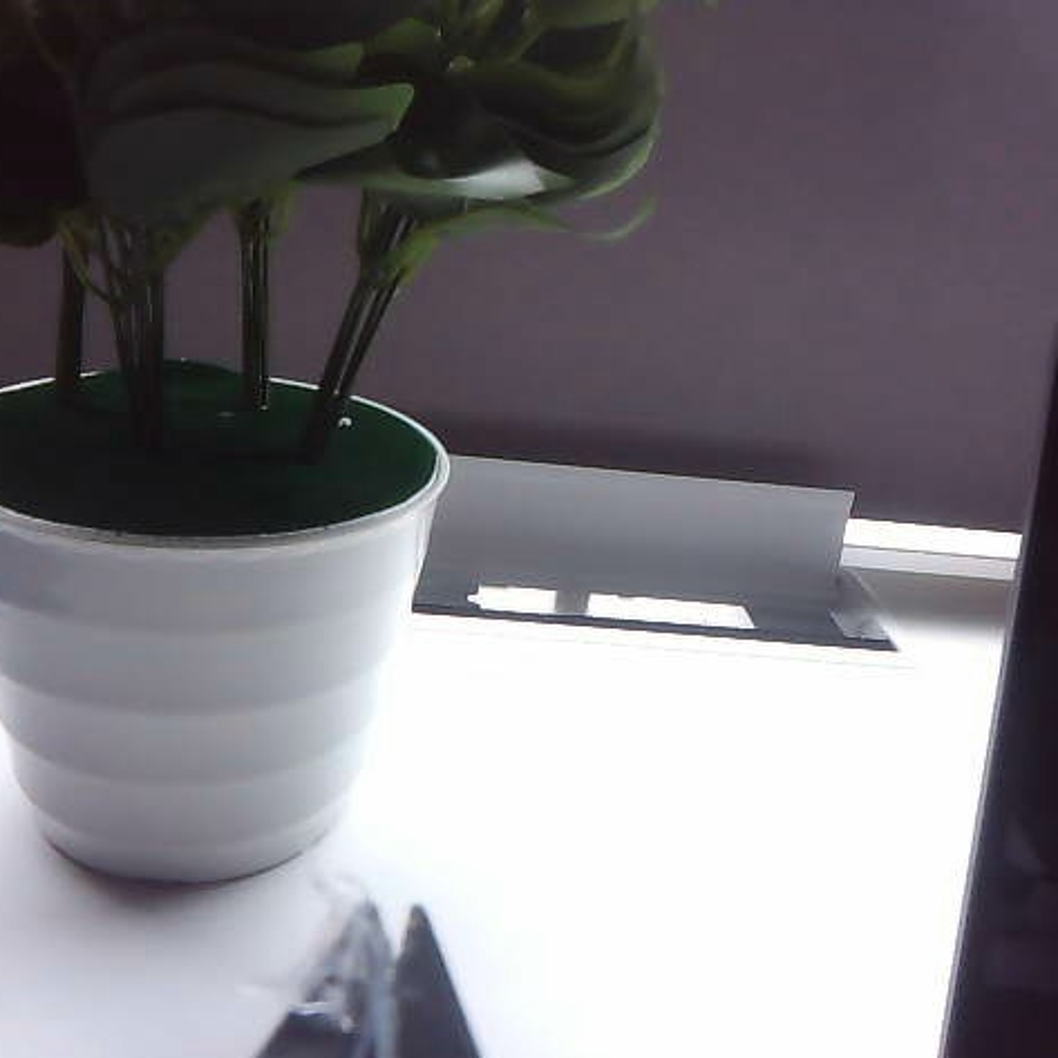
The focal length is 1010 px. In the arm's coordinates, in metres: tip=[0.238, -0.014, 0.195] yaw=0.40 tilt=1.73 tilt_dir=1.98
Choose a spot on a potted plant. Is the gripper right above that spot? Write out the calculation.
Potted plant: pixel (189, 649)
Going straight down, the gripper lands: below the picture
Offset right in the picture ~ -0.069 m
Offset up in the picture ~ 0.178 m
Picture right, in the arm's axes = (cos(yaw), sin(yaw)) = (cos(0.40), sin(0.40)) = (0.921, 0.389)
Picture up, in the arm's axes = (-sin(yaw), cos(yaw)) = (-0.389, 0.921)
Move = offset right * picture right + offset up * picture up = -0.069 * (0.921, 0.389) + 0.178 * (-0.389, 0.921) = (-0.133, 0.137) m
Goal = tip + move = (0.238, -0.014) + (-0.133, 0.137) = (0.105, 0.123) m
Distance to move = sqrt((-0.133)**2 + 0.137**2) = 0.191 m
Lined up (within 0.02 m)? 0.191 >= 0.02, so no
